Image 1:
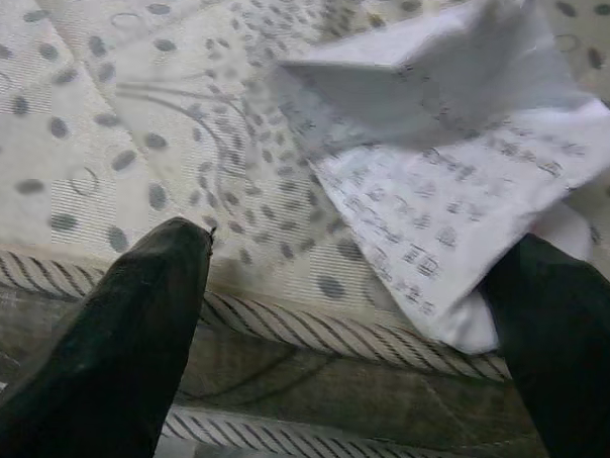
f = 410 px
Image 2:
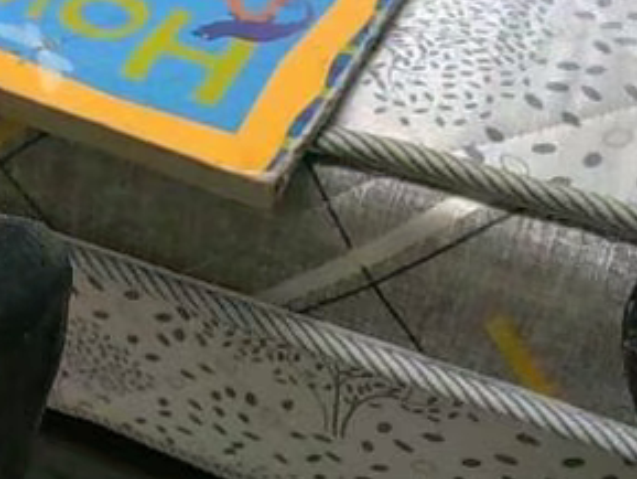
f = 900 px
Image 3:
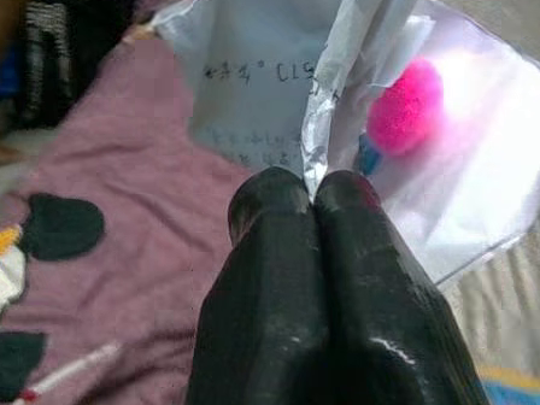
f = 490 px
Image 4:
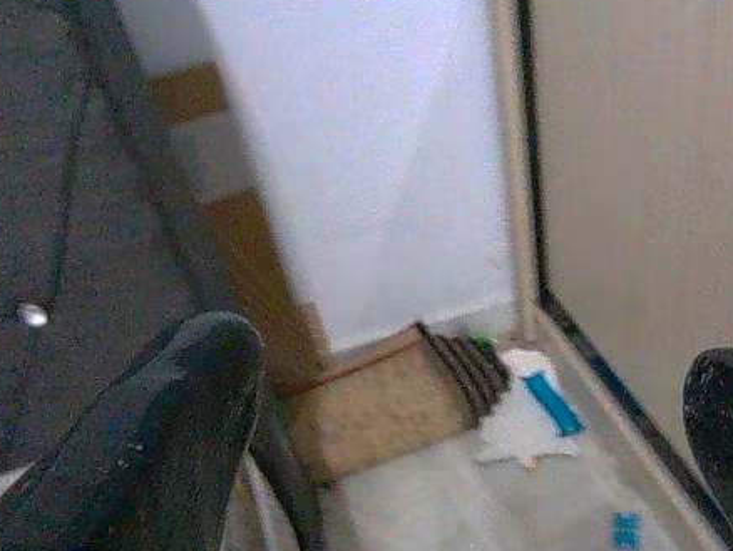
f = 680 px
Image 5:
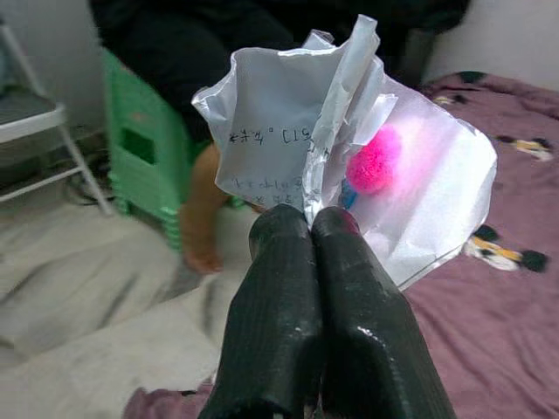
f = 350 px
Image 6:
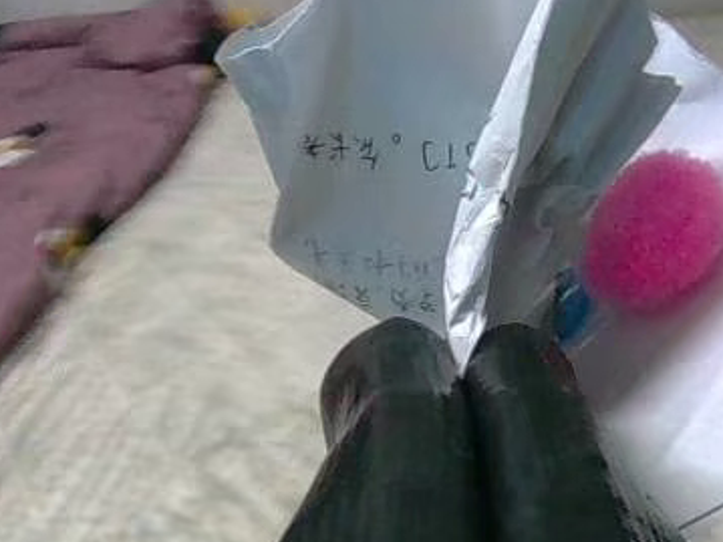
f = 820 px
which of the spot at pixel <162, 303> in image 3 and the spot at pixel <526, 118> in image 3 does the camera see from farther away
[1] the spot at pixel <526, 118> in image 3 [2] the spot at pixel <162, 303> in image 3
2
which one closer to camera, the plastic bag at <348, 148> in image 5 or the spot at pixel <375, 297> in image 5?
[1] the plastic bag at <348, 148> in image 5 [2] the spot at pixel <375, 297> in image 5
2
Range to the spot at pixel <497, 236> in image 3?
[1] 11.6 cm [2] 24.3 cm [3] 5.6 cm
1
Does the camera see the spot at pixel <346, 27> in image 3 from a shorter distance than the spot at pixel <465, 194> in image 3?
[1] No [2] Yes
2
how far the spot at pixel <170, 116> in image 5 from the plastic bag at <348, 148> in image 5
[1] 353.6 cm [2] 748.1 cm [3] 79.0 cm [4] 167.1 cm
3
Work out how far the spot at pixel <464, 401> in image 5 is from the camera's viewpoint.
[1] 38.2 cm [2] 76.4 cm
1
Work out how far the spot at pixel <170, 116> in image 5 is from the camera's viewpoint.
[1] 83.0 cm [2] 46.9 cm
1
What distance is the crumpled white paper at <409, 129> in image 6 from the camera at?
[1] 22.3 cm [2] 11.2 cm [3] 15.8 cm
2
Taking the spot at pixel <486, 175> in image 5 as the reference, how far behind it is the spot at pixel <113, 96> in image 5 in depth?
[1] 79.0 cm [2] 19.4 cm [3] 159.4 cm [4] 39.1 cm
1
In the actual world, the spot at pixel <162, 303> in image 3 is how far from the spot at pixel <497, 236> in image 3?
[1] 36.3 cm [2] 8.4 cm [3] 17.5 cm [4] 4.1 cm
1
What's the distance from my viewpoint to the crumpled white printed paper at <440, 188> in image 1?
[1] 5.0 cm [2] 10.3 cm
2
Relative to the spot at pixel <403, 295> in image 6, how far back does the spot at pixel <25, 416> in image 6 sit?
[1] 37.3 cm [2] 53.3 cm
2
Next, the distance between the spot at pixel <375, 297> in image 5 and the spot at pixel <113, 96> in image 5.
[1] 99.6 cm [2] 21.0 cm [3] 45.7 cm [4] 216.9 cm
1
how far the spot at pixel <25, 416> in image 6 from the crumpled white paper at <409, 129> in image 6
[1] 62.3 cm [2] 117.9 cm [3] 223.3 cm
1
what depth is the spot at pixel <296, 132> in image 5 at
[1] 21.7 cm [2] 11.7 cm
2
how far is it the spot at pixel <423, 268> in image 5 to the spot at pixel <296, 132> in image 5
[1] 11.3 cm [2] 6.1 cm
2
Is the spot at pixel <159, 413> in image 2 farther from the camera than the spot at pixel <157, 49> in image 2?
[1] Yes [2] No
1
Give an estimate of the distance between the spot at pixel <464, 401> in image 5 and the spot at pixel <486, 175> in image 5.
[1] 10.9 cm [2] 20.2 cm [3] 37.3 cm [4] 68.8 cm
3
